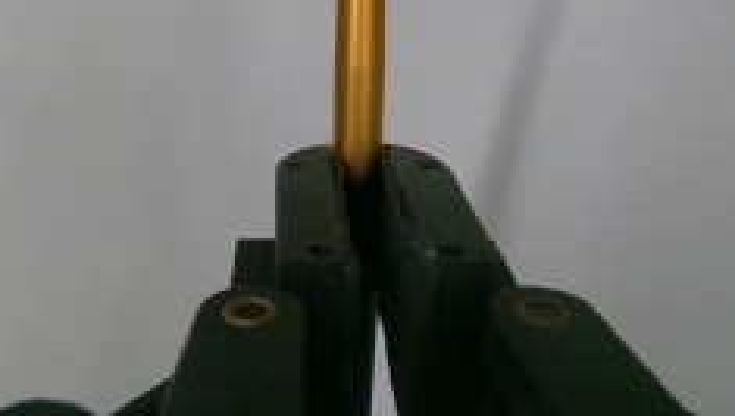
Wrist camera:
Prompt: I'd like the distance from the camera to the brush @ (361,26). (Unit: millimetres)
Response: 100

Prompt: I need to know which is nearer the camera, pixel (533,258) or pixel (345,342).
Response: pixel (345,342)

Prompt: Which is farther out, pixel (545,254) or pixel (461,355)?
Response: pixel (545,254)

Prompt: Estimate the camera's range to pixel (455,107). (Unit: millimetres)
Response: 194

Prompt: What distance is pixel (523,60) from the camera at? (Unit: millimetres)
Response: 193

Prompt: Guess how far pixel (567,32) is from the lens. (Unit: millimetres)
Response: 192

Prompt: Could you tell me how far apart the brush @ (361,26) and pixel (345,342) really are? (Unit: millimetres)
Response: 47

